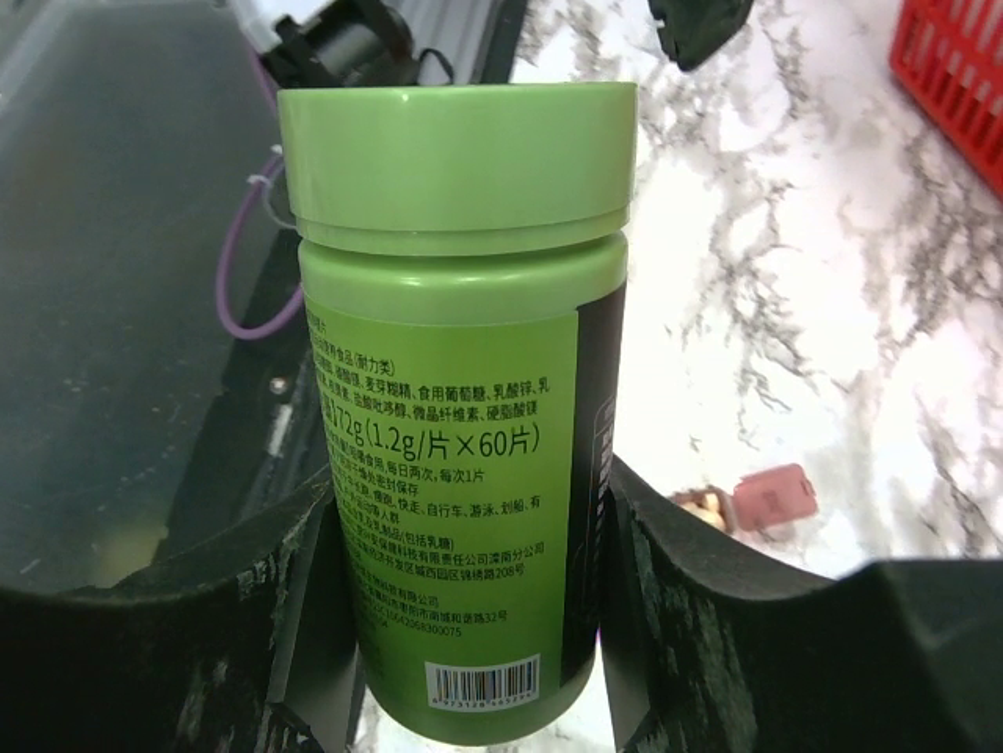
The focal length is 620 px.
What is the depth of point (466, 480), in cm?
8.4
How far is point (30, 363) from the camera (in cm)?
48.1
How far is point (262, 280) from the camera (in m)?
0.473
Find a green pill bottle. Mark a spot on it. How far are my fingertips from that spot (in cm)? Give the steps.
Where the fingertips would meet: at (480, 461), depth ~ 14.9 cm
Green pill bottle: at (455, 314), depth ~ 7.4 cm
Ahead = object depth - fingertip depth = 7.4 - 14.9 = -7.5 cm
Right of the fingertips ~ 0.0 cm
Down from the fingertips ~ -2.7 cm
Distance = sqrt(ahead**2 + right**2 + down**2) = sqrt((-7.5)**2 + 0.0**2 + (-2.7)**2) = 8.0 cm
